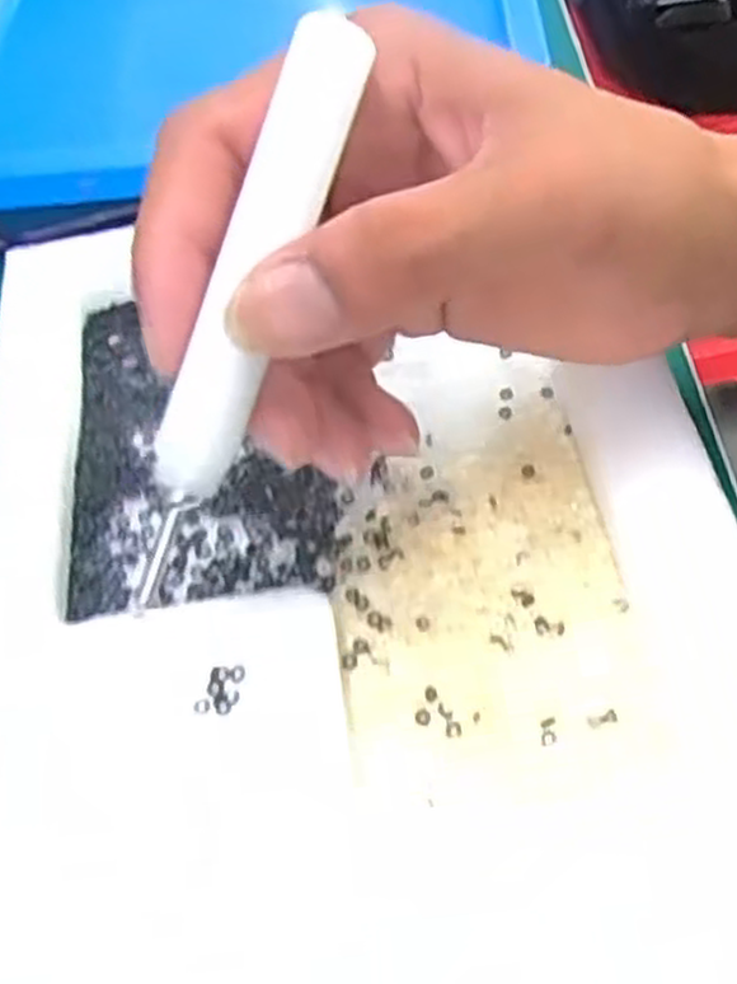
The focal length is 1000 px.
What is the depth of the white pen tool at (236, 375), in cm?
19.0
